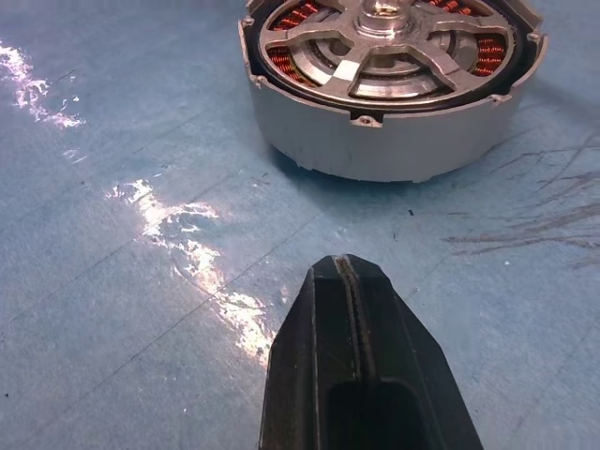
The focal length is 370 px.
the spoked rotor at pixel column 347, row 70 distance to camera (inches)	4.3
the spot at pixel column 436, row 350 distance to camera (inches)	2.7
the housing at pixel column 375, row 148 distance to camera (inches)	4.0
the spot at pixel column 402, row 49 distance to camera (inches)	4.5
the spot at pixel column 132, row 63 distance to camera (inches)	6.7
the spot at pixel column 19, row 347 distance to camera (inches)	3.9
